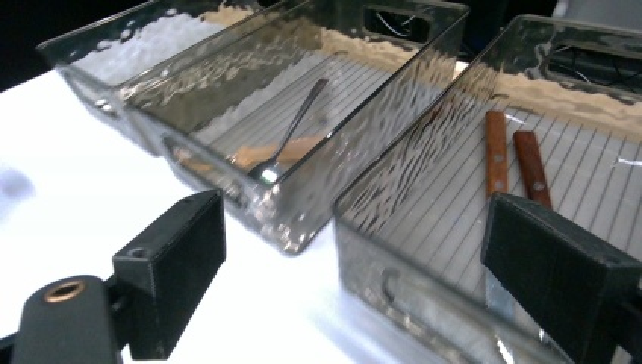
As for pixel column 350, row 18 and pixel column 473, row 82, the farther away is pixel column 350, row 18.
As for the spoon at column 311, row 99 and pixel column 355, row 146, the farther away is the spoon at column 311, row 99.
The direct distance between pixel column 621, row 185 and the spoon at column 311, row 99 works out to 26.2 cm.
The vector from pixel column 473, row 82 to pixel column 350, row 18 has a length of 18.6 cm.
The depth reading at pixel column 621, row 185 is 23.7 cm.
